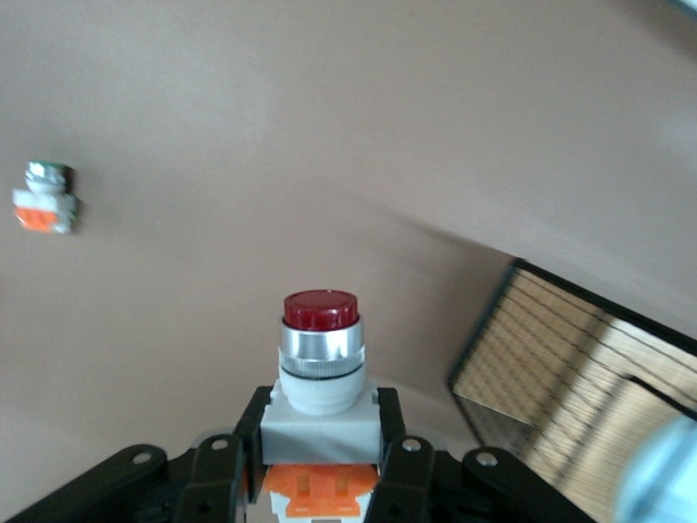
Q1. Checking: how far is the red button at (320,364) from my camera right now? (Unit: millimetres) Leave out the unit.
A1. 128

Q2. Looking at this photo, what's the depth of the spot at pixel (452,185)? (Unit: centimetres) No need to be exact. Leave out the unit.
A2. 42

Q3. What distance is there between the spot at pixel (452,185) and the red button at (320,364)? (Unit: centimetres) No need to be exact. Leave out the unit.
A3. 33

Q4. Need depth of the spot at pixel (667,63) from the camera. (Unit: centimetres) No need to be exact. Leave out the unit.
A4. 40

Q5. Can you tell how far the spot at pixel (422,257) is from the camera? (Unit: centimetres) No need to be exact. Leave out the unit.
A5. 44

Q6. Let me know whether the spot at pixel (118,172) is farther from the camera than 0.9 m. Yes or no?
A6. no

